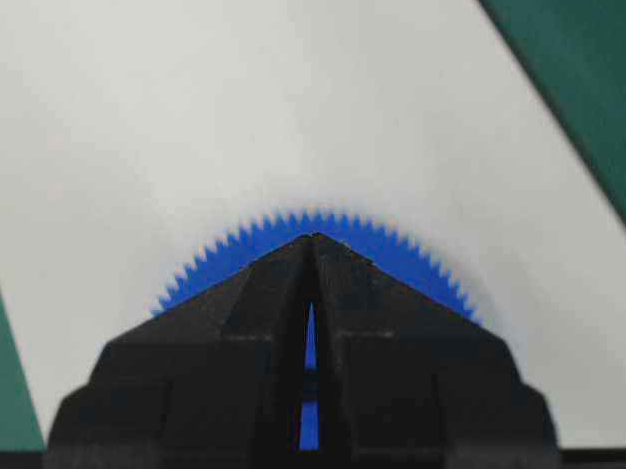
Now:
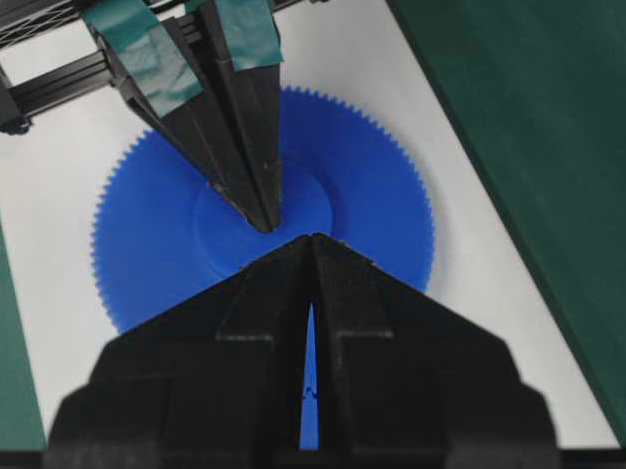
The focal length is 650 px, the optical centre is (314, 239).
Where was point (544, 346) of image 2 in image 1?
[578, 241]
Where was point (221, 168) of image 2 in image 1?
moved
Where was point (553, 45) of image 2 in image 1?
out of view
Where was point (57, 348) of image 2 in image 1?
[27, 295]
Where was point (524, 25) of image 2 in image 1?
out of view
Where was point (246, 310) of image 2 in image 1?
on the gripper
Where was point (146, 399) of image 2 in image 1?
on the gripper
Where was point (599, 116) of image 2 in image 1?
out of view
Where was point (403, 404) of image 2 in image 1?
on the gripper
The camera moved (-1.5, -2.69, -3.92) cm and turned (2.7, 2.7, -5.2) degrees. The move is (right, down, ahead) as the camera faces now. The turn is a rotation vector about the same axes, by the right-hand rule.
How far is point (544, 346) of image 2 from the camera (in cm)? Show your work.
In image 1: (578, 241)
Lens distortion: small
With the camera's turn undone = (578, 241) rotated by (-2.7, -2.7, 5.2) degrees = (541, 294)
Disparity in y = 294 - 346 = -52 px
Pixels from centre = 294 - 239 = 55 px
Depth = (focal length × move down - pixels from centre × move ahead) / disparity = (650 × (-2.69) - 55 × (-3.92)) / (-52) = (-1748.5 - (-215.6)) / (-52) = -1532.9 / (-52) = 29.5 cm
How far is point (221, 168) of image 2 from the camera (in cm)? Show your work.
In image 1: it moved, so can't triangulate
Depth by eye ≈ 20.9 cm
